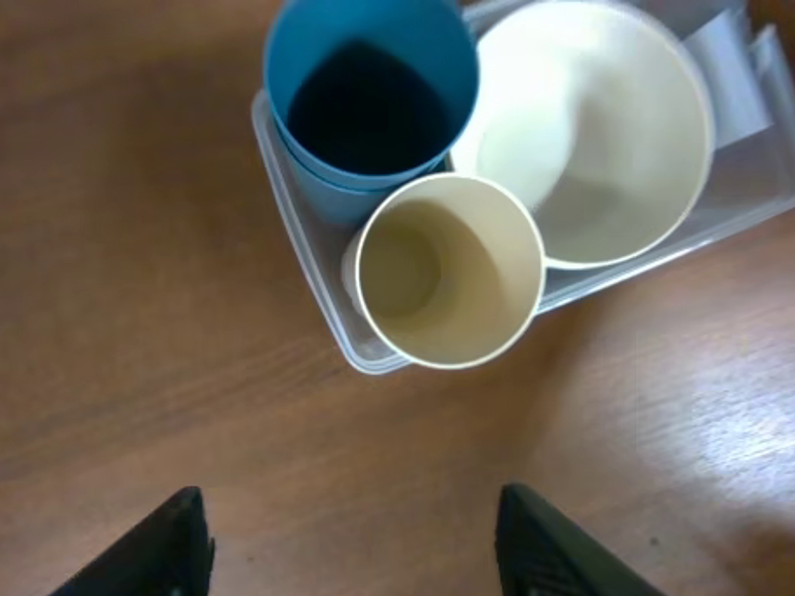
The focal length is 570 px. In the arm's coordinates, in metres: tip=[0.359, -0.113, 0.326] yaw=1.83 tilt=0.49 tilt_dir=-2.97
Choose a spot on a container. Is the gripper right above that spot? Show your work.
Container: at (766, 171)
Spot straight below the gripper: (336, 371)
Gap right in the image ~ 0.282 m
Gap up in the image ~ 0.138 m
Image right, in the arm's axes = (cos(yaw), sin(yaw)) = (cos(1.83), sin(1.83)) = (-0.256, 0.967)
Image up, in the arm's axes = (-sin(yaw), cos(yaw)) = (-0.967, -0.256)
Move = gap right * image right + gap up * image up = 0.282 * (-0.256, 0.967) + 0.138 * (-0.967, -0.256) = (-0.206, 0.237) m
Target = tip + move = (0.359, -0.113) + (-0.206, 0.237) = (0.153, 0.124) m
Length of the move = sqrt((-0.206)**2 + 0.237**2) = 0.314 m
Lined up (within 0.02 m)? 0.314 >= 0.02, so no
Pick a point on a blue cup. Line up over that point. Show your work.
Blue cup: at (370, 60)
Spot straight below the gripper: (336, 371)
Gap right in the image ~ 0.015 m
Gap up in the image ~ 0.175 m
Image right, in the arm's axes = (cos(yaw), sin(yaw)) = (cos(1.83), sin(1.83)) = (-0.256, 0.967)
Image up, in the arm's axes = (-sin(yaw), cos(yaw)) = (-0.967, -0.256)
Move = gap right * image right + gap up * image up = 0.015 * (-0.256, 0.967) + 0.175 * (-0.967, -0.256) = (-0.173, -0.030) m
Target = tip + move = (0.359, -0.113) + (-0.173, -0.030) = (0.186, -0.143) m
Length of the move = sqrt((-0.173)**2 + (-0.030)**2) = 0.176 m
Lined up before the move (within 0.02 m)? 0.176 >= 0.02, so no
